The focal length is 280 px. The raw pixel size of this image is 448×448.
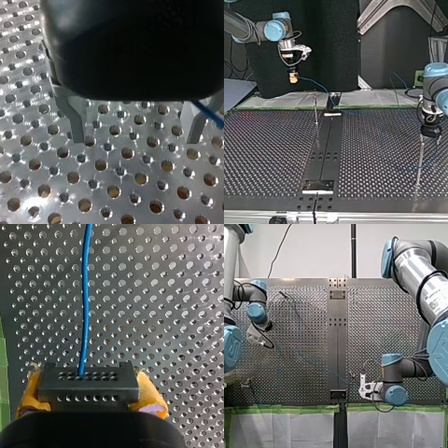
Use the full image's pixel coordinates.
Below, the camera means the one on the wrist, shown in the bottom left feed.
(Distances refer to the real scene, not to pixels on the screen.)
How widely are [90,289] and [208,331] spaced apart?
0.160 metres

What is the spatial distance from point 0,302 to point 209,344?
0.289 meters

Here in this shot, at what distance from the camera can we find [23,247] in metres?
0.357

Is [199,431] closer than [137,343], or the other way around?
[137,343]

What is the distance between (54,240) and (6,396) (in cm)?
25.3

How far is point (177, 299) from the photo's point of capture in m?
0.365

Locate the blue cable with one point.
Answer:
(85, 308)

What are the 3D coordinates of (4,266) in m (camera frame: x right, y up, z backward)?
(-0.144, 0.093, -0.367)

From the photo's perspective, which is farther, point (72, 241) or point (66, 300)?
point (66, 300)

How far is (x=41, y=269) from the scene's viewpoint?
365 mm

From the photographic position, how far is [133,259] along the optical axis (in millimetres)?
352

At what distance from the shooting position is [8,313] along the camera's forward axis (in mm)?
389

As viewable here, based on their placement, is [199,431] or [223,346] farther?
[199,431]

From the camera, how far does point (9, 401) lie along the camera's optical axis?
0.441 metres

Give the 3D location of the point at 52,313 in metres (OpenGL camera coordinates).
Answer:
(-0.082, 0.032, -0.384)

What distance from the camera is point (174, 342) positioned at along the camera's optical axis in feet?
1.261

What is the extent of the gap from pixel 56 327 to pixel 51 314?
0.018 m

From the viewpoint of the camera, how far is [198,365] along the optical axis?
0.393 meters

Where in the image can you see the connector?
(88, 382)
